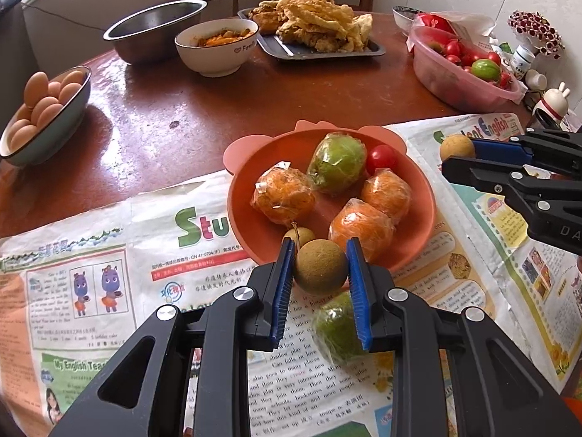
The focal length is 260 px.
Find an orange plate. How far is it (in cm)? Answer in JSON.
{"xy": [252, 228], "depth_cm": 16.7}
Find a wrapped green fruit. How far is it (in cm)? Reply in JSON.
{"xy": [339, 163], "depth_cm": 18.3}
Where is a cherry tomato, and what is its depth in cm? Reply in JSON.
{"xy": [381, 157], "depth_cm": 20.2}
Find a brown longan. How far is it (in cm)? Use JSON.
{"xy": [320, 267], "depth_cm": 10.3}
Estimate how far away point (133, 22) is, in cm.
30.5
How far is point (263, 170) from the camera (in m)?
0.20
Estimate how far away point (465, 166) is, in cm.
13.7
